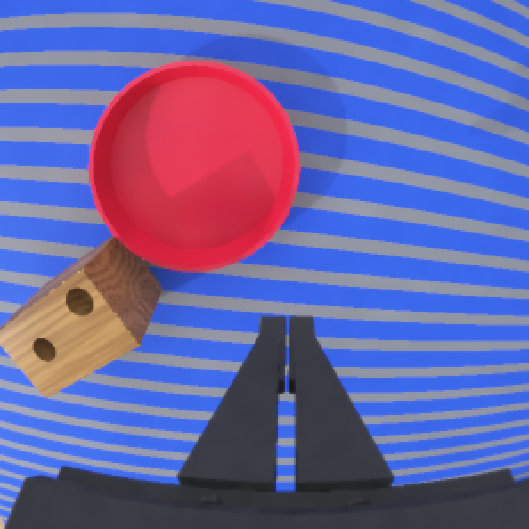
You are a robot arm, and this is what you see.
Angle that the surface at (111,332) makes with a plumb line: 90°
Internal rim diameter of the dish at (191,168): 11.8 centimetres
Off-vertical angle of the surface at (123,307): 1°
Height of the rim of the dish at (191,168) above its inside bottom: 2.6 centimetres
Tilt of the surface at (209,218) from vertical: 90°
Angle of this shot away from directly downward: 20°
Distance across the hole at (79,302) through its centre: 1.6 centimetres
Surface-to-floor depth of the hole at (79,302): 1.8 centimetres
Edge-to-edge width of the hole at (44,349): 1.5 centimetres
